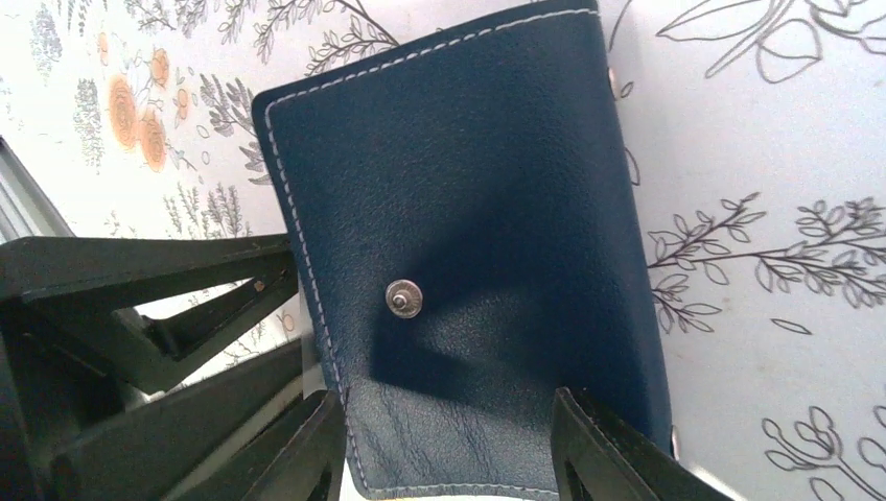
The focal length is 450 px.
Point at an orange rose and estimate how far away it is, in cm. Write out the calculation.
Pixel: (121, 101)
Endpoints: (118, 75), (126, 149)
Size in the image = sqrt((126 - 118)^2 + (149 - 75)^2) = 74 px
Real size: about 4.0 cm
Distance = focal length * real size / size in the image = 450 * 4.0 / 74 = 24.3 cm
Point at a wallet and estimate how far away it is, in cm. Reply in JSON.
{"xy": [444, 148], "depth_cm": 8.9}
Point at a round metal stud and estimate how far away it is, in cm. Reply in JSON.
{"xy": [404, 297], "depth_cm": 9.9}
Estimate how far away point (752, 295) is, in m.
0.083
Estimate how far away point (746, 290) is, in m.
0.084
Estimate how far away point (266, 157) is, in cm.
10.1
